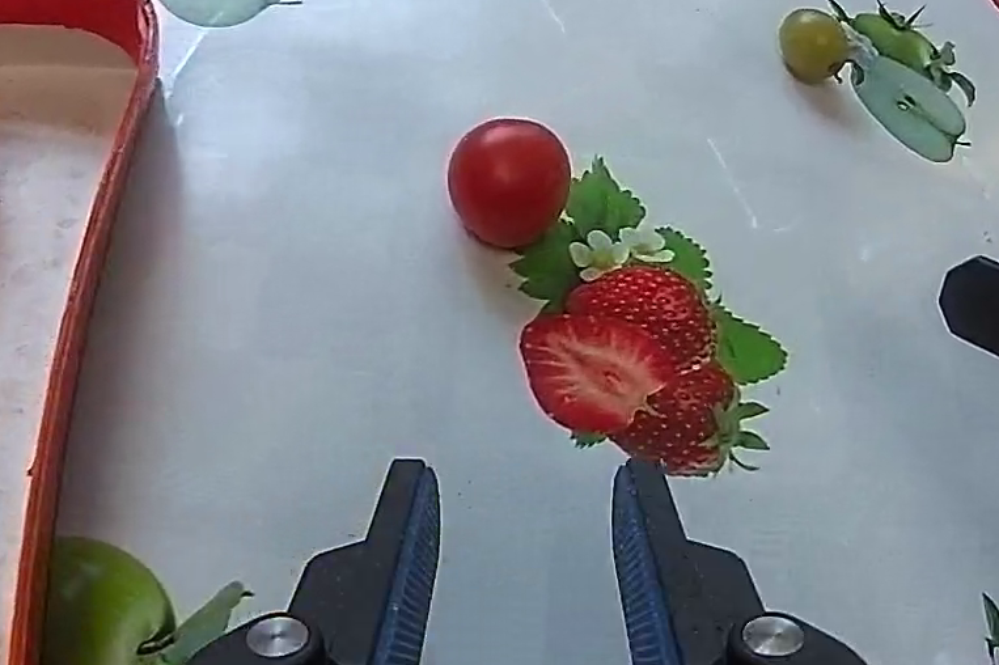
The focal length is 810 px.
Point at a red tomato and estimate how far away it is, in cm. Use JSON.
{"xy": [508, 179], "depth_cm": 19.8}
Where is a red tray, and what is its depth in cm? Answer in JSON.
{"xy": [93, 255], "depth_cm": 16.0}
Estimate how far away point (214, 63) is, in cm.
23.1
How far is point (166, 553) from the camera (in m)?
0.155
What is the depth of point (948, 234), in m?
0.265
